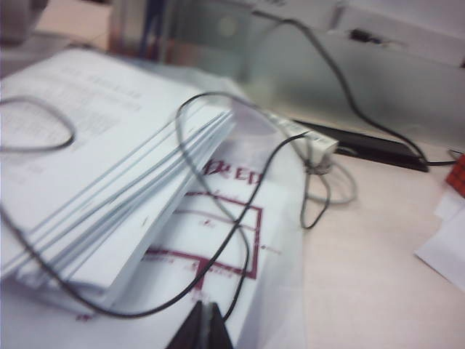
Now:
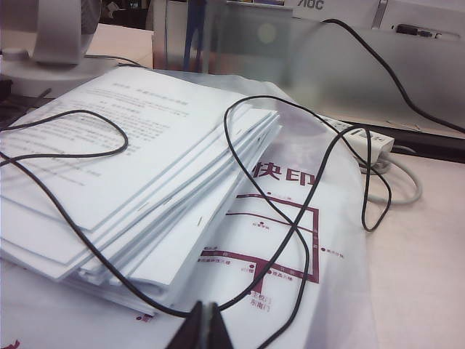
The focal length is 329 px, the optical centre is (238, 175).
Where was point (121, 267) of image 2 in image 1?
[61, 270]
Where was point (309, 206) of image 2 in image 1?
[254, 205]
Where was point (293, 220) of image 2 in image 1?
[236, 219]
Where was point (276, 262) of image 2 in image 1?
[217, 260]
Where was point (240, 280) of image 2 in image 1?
[182, 278]
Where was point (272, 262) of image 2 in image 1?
[214, 260]
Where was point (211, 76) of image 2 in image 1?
[166, 68]
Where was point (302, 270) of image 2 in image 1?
[242, 268]
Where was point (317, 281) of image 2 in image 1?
[255, 278]
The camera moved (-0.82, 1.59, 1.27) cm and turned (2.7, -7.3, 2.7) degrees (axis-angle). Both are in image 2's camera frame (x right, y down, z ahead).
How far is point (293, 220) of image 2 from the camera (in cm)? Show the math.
Match in image 1: (236, 219)
Lens distortion: small
Corrected for the turn = (236, 219) rotated by (-2.7, 7.3, -2.7) degrees = (281, 234)
Shift in y = 234 - 220 = 14 px
Pixels from centre = 234 - 175 = 59 px
Depth = (focal length * move down - pixels from centre * move ahead) / shift = (329 * 1.59 - 59 * 1.27) / 14 = (523.11 - 74.93) / 14 = 448.18 / 14 = 32.0 cm
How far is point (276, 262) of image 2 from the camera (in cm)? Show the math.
Match in image 1: (217, 260)
Lens distortion: small
Corrected for the turn = (217, 260) rotated by (-2.7, 7.3, -2.7) degrees = (263, 277)
Shift in y = 277 - 262 = 15 px
Pixels from centre = 277 - 175 = 102 px
Depth = (focal length * move down - pixels from centre * move ahead) / shift = (329 * 1.59 - 102 * 1.27) / 15 = (523.11 - 129.54) / 15 = 393.57 / 15 = 26.2 cm
